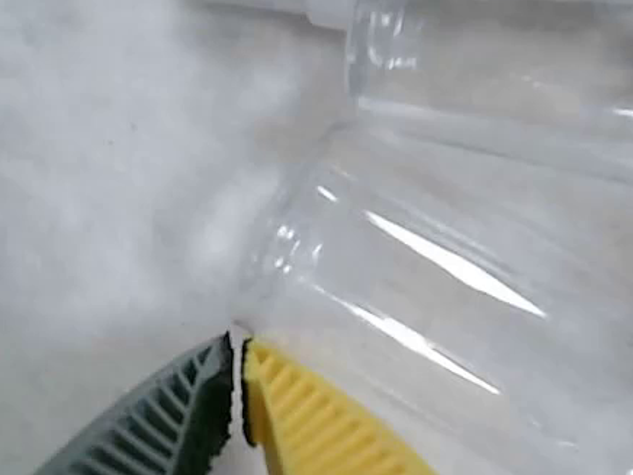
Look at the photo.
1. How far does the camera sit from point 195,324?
The depth is 5.7 inches.
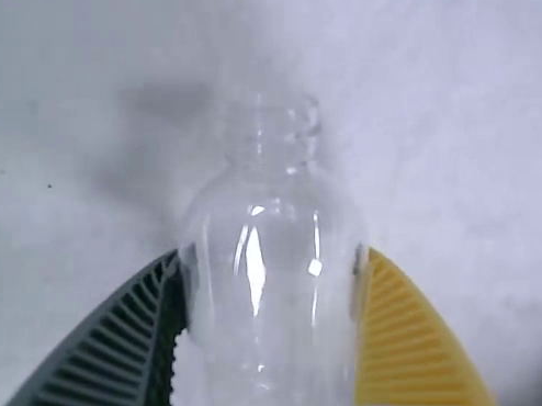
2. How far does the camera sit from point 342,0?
The depth is 4.7 inches.
